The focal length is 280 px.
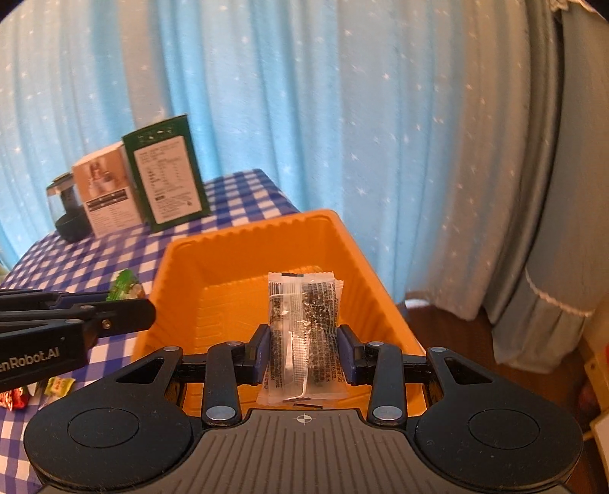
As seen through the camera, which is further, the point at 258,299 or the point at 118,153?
the point at 118,153

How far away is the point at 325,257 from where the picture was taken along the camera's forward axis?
1.166 feet

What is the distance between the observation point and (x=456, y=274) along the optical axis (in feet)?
3.648

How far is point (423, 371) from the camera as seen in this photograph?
0.083 meters

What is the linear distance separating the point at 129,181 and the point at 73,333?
56.6 cm

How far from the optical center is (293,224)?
35.2 centimetres

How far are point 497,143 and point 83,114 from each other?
136.7cm

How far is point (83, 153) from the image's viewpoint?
69.3 centimetres

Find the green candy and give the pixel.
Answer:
(124, 286)

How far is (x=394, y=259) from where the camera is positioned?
1.021 metres

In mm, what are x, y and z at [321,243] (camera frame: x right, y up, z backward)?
(22, 25, -358)

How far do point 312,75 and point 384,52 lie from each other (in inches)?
8.40

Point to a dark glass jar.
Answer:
(66, 212)

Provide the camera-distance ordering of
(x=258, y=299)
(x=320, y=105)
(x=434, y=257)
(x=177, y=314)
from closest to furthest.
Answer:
1. (x=177, y=314)
2. (x=258, y=299)
3. (x=320, y=105)
4. (x=434, y=257)

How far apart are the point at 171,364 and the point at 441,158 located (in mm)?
1002

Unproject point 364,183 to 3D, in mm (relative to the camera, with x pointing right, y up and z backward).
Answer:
(189, 245, -844)

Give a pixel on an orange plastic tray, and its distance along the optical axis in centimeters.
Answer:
[171, 274], 30.0 centimeters

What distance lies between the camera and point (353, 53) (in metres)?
0.613

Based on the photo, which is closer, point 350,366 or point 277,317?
point 350,366

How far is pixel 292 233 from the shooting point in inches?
14.01
